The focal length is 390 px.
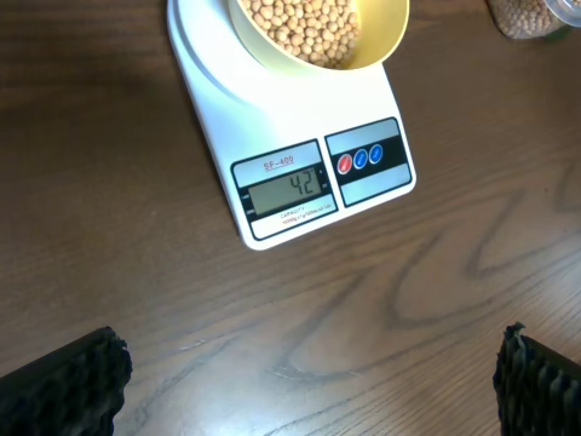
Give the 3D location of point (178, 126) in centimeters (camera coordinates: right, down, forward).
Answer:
(-7.7, -6.3, 27.6)

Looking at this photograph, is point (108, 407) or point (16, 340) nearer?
point (108, 407)

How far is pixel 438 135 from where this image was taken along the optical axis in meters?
0.35

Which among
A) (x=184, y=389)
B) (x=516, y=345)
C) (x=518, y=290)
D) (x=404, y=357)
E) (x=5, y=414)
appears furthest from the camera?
(x=518, y=290)

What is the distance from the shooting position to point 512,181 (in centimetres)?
37.4

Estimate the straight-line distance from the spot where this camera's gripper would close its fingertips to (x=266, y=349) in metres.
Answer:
0.19

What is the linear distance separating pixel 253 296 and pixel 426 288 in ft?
0.49

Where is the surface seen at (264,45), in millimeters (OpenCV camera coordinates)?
(-14, -95, 217)

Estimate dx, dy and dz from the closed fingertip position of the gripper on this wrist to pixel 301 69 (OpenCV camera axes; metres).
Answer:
(0.002, -0.118, 0.129)

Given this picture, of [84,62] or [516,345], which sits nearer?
[516,345]

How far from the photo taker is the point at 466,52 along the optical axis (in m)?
0.37

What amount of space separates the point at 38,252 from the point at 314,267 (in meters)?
0.18

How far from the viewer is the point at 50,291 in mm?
241

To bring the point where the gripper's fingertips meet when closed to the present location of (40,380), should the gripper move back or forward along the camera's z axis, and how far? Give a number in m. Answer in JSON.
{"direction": "back", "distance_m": 0.023}

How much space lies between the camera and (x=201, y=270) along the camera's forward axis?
0.27m

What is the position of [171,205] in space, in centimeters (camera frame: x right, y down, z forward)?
(-7.9, -0.9, 26.9)

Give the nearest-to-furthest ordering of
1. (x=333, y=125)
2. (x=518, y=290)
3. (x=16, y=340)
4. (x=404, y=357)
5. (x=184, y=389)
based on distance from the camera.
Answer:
(x=16, y=340), (x=184, y=389), (x=333, y=125), (x=404, y=357), (x=518, y=290)

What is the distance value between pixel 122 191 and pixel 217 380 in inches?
5.47

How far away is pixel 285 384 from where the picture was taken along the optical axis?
28.0 cm

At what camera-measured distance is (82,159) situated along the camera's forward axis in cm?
25.5

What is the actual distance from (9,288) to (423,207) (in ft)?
0.98

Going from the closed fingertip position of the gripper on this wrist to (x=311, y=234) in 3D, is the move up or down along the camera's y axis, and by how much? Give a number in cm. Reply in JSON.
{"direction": "up", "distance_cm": 2.1}

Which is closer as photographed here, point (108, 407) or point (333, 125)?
point (108, 407)

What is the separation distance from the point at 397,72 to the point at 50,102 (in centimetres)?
26.7

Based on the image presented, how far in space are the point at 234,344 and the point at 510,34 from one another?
0.40 meters

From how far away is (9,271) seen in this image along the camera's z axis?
236mm

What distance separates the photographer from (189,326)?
264 millimetres
